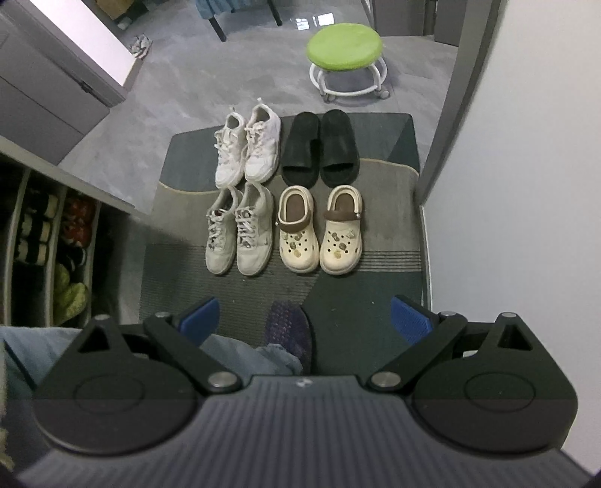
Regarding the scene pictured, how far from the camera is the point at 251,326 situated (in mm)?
790

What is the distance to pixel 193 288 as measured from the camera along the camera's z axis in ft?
2.857

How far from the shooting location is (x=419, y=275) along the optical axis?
2.342 ft

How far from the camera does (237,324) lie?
801 mm

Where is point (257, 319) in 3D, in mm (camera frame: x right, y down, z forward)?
(-144, 214, 792)

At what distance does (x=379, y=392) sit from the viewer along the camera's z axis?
55 millimetres

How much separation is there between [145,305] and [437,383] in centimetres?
108.1

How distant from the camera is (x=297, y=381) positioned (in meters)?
0.060

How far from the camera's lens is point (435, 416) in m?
0.044

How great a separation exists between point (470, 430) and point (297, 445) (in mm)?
33

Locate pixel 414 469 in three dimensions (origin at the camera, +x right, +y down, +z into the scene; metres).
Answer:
(0.018, 0.037, 0.033)

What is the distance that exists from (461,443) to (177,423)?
53 mm

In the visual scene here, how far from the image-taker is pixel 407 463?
3.5 centimetres

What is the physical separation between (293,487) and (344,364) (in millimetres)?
736

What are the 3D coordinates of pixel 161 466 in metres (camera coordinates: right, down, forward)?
(-0.025, 0.038, 0.032)

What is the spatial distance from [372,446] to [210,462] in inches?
1.11

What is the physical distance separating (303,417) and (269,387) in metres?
0.012

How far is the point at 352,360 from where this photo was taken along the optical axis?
0.701 meters
